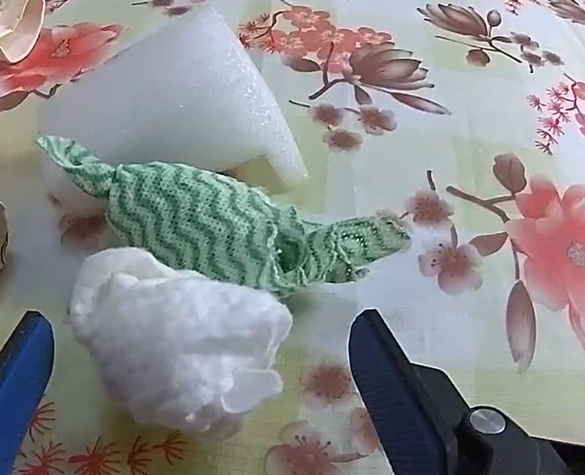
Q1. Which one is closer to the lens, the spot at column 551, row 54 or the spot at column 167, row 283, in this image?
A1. spot at column 167, row 283

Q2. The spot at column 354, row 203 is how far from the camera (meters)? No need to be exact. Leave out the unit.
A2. 0.20

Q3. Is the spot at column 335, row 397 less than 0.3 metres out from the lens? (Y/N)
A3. Y.

